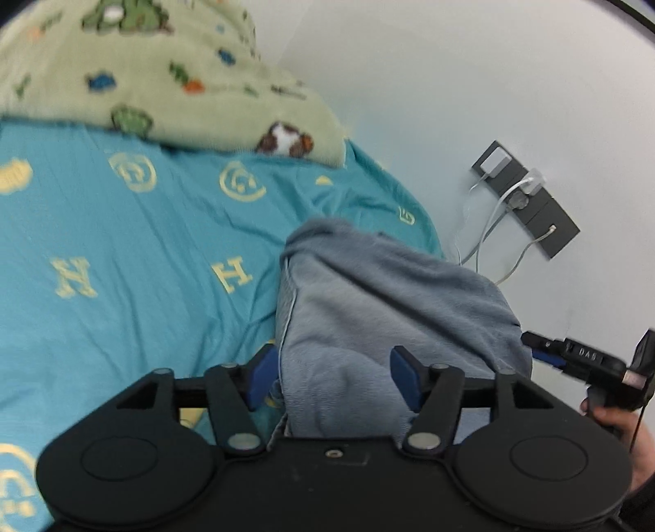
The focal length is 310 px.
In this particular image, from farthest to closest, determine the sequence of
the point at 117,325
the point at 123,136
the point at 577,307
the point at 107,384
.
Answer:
the point at 577,307
the point at 123,136
the point at 117,325
the point at 107,384

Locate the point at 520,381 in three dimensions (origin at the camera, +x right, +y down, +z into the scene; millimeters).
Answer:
(60, 32, 81)

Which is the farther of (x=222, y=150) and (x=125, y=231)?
(x=222, y=150)

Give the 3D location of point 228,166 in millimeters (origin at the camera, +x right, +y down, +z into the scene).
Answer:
(-154, -164, 398)

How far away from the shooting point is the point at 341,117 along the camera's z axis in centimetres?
79.4

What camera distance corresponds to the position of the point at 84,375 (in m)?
0.15

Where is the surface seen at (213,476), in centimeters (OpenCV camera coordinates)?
(-2.4, 3.9, 4.7)

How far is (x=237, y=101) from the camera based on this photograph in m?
0.42

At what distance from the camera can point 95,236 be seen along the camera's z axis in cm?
22.4

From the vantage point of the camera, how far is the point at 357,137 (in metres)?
0.76

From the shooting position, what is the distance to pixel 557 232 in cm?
43.9

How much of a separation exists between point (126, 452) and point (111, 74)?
517 mm

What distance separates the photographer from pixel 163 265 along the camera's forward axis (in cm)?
25.6

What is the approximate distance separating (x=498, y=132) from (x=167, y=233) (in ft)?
1.95

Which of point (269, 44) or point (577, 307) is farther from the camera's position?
point (269, 44)

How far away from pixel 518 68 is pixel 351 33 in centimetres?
54.3

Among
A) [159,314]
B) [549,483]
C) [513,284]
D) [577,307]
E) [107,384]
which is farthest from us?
[513,284]

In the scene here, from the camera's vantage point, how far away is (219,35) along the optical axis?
1.499 ft

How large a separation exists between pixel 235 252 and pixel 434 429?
0.971ft

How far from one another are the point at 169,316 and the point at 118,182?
187 mm

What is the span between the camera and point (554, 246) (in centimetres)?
44.8

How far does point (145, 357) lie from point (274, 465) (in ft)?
0.64

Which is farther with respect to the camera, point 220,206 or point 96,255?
point 220,206
